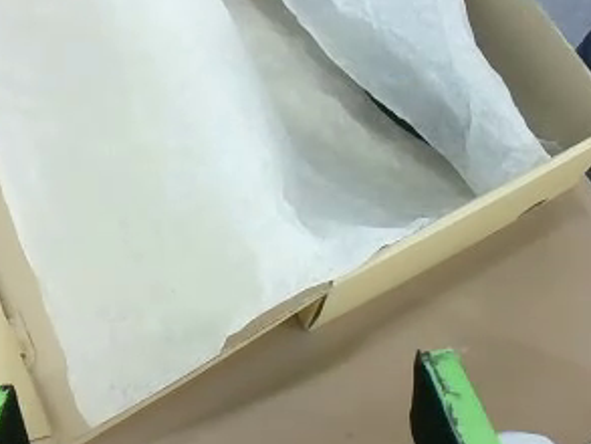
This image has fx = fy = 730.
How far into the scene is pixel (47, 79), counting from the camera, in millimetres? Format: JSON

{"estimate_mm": 445}

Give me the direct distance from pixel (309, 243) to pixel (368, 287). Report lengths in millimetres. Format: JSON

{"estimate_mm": 70}

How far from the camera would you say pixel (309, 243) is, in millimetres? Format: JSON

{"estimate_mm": 362}

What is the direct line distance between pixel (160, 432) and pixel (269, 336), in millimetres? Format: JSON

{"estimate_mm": 93}

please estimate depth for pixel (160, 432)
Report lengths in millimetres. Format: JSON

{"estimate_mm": 440}

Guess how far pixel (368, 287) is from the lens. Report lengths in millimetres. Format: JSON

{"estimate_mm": 416}

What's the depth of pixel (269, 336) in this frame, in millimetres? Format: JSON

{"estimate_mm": 467}

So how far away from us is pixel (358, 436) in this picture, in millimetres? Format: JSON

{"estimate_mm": 448}

